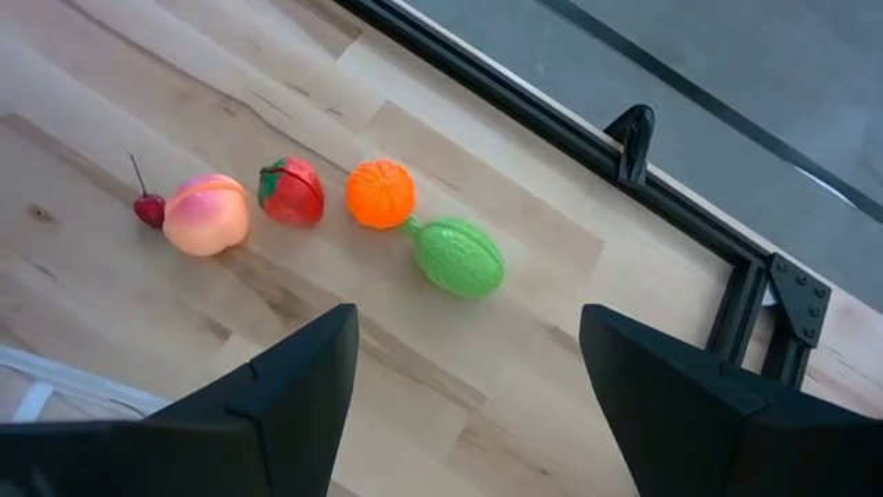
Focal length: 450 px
how wide would u say the red strawberry at (290,191) is
A) 0.071 m B) 0.042 m
B

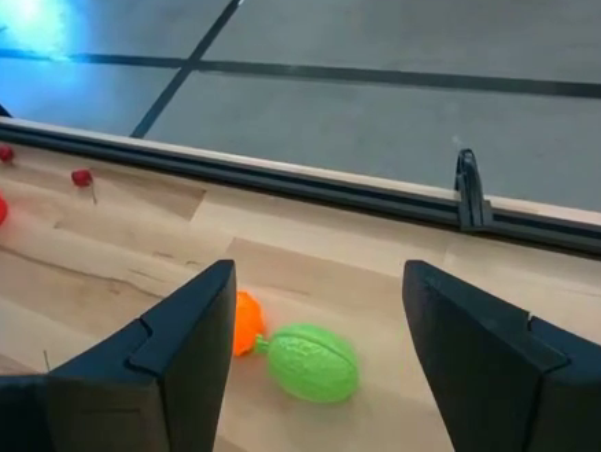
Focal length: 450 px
how wide would u say the green fruit is
A) 0.133 m B) 0.584 m C) 0.063 m D) 0.278 m
C

